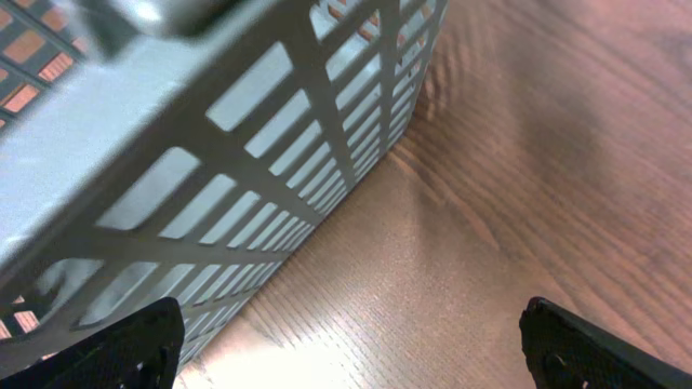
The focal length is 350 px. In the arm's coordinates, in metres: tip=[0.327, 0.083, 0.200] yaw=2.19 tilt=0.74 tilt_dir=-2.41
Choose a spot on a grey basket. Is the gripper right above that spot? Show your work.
Grey basket: at (188, 152)
Going straight down, the gripper lands at: (372, 302)
Gap right in the image ~ -0.036 m
Gap up in the image ~ 0.041 m
Image right, in the arm's axes = (cos(yaw), sin(yaw)) = (cos(2.19), sin(2.19)) = (-0.580, 0.814)
Image up, in the arm's axes = (-sin(yaw), cos(yaw)) = (-0.814, -0.580)
Move = gap right * image right + gap up * image up = -0.036 * (-0.580, 0.814) + 0.041 * (-0.814, -0.580) = (-0.012, -0.053) m
Goal = tip + move = (0.327, 0.083) + (-0.012, -0.053) = (0.315, 0.030) m
Distance to move = sqrt((-0.012)**2 + (-0.053)**2) = 0.054 m
Lined up (within 0.02 m)? 0.054 >= 0.02, so no
